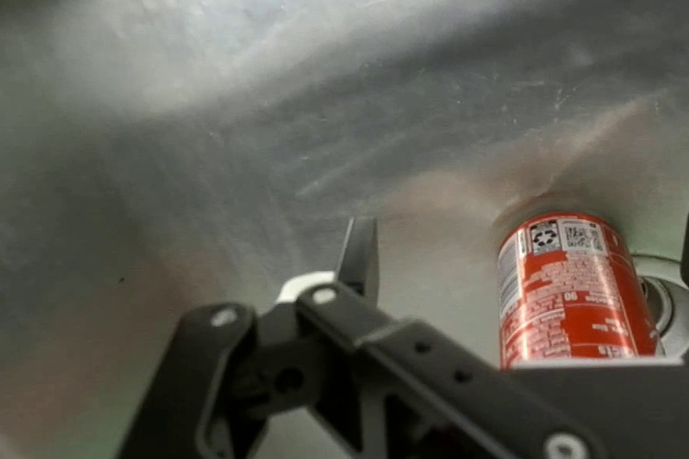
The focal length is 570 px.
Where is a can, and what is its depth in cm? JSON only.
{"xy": [575, 315], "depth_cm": 18.4}
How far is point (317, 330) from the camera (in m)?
0.108
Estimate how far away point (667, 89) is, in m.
0.211
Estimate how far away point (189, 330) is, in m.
0.104
